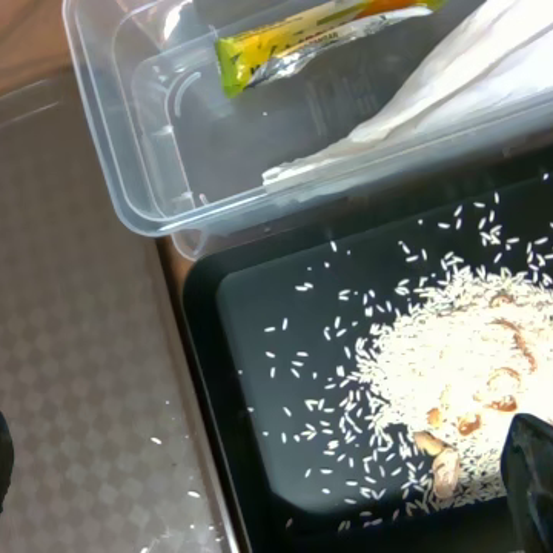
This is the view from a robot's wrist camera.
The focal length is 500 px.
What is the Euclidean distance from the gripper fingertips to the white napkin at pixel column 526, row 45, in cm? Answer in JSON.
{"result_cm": 28.7}

